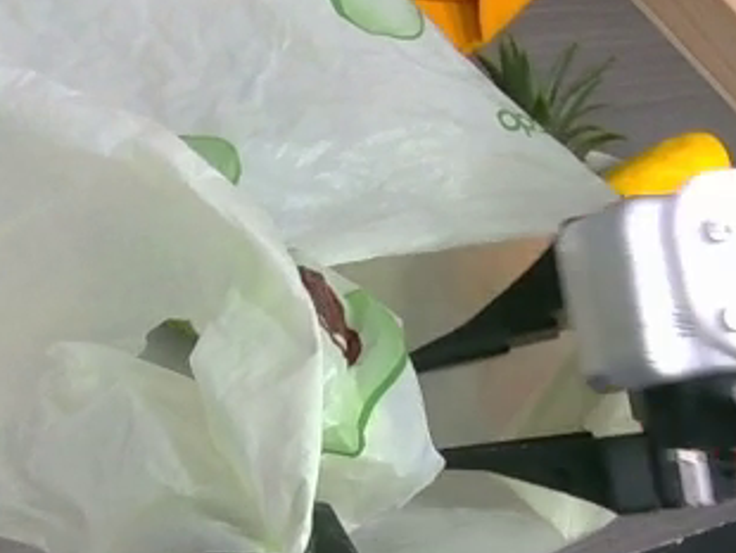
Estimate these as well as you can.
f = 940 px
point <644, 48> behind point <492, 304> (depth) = 374 millimetres.
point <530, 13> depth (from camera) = 658 millimetres.
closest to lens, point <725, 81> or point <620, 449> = Point <620, 449>.
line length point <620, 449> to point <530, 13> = 462 millimetres.
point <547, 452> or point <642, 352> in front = Point <642, 352>.
